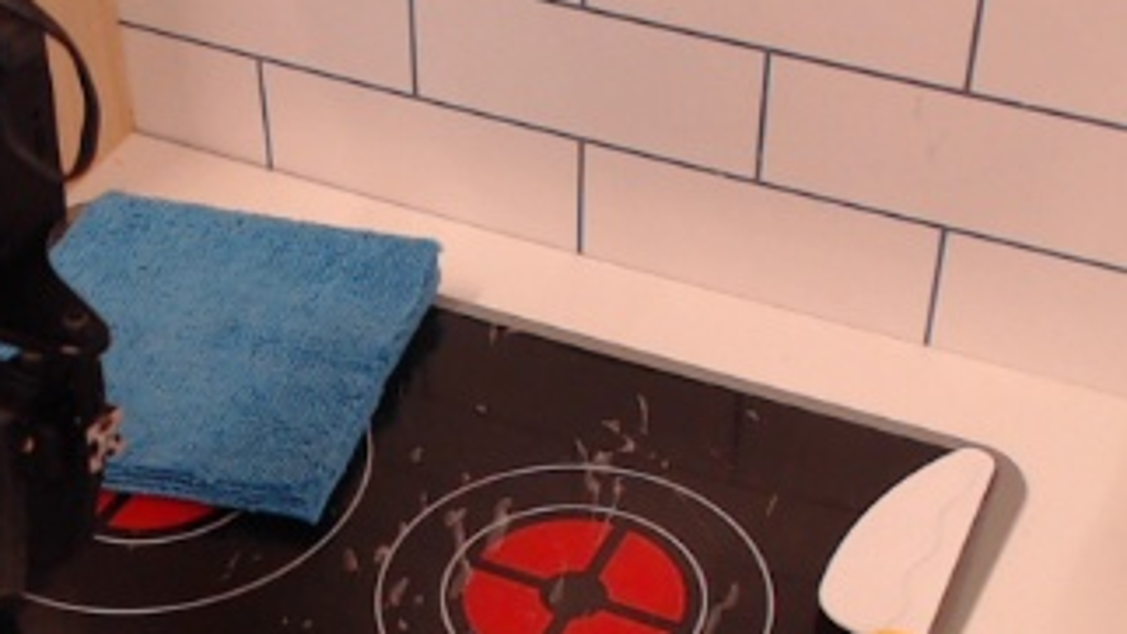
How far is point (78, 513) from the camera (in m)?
0.441
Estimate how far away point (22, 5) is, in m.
0.407
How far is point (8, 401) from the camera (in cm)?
40.3
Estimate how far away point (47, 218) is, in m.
0.427
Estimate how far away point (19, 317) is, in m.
0.399
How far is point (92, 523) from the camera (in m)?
0.441
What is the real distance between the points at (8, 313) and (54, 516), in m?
0.052
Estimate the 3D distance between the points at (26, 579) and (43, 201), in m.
0.076
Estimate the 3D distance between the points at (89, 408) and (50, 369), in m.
0.010
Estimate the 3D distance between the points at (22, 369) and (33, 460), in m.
0.018
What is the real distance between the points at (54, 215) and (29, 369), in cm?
4.1
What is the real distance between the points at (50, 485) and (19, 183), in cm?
6.0
